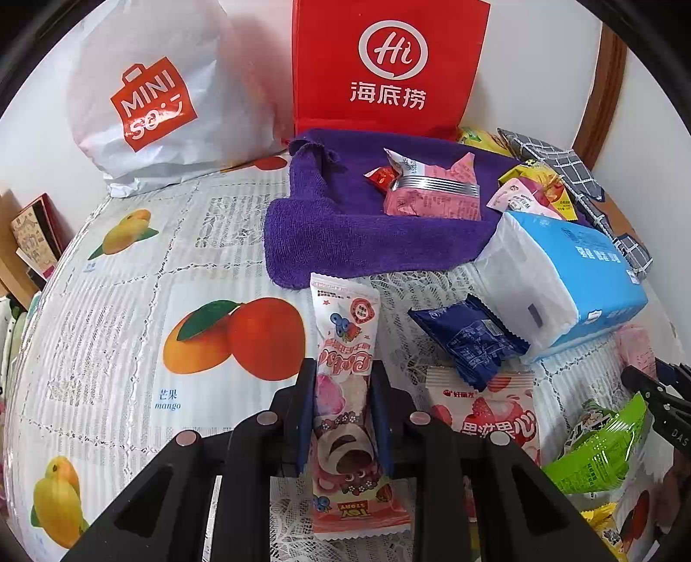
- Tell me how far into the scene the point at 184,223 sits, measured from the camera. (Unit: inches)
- Roughly 7.8 in
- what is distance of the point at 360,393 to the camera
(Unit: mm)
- Roughly 97 mm
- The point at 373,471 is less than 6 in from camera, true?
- Yes
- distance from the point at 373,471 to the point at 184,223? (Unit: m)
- Roughly 0.229 m
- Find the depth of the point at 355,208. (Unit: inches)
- Roughly 8.4 in
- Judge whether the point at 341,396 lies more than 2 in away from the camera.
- Yes
